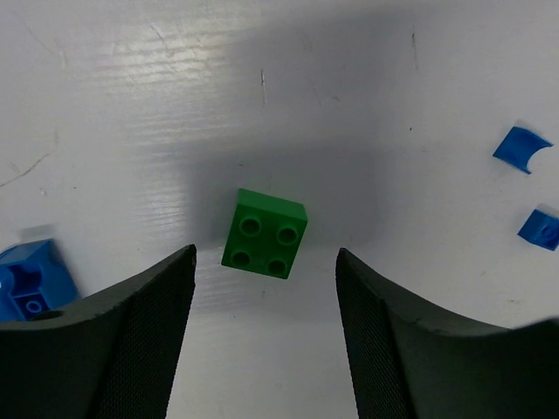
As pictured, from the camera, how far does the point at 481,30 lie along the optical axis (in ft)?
0.457

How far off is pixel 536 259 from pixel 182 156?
193 millimetres

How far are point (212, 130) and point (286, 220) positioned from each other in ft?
0.166

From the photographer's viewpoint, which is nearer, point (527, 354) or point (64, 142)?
point (527, 354)

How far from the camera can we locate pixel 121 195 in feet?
0.520

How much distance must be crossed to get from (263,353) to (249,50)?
0.531ft

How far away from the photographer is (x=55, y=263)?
0.540 ft

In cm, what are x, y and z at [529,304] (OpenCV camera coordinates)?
(14.6, 5.4, 19.6)

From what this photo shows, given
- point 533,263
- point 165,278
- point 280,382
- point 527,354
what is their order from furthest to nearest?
point 280,382 → point 533,263 → point 165,278 → point 527,354

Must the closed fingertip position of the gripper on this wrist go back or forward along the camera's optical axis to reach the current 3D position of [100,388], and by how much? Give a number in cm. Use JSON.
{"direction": "back", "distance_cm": 7.8}

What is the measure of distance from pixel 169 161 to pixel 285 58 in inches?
2.65

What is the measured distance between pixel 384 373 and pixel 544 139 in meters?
0.144

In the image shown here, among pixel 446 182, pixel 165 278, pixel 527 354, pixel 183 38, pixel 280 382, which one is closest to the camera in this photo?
pixel 527 354

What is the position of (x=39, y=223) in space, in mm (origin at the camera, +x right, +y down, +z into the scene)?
(-114, 6, 162)

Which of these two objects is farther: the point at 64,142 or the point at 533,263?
the point at 533,263

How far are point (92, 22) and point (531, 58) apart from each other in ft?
0.593

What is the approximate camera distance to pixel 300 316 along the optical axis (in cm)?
19.1

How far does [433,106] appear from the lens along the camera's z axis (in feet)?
0.492

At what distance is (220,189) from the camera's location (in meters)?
0.160

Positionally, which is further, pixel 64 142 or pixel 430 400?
pixel 64 142

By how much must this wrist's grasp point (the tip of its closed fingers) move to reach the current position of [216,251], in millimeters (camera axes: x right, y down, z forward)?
(-25, 3, 23)

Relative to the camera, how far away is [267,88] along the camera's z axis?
0.144m

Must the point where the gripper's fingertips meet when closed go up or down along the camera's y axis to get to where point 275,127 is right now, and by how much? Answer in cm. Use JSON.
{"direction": "up", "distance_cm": 5.4}

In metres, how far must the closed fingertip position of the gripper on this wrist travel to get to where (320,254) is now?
0.039

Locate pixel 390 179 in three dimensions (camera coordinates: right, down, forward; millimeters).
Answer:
(53, -15, 162)

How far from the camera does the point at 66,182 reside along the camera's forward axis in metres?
0.155
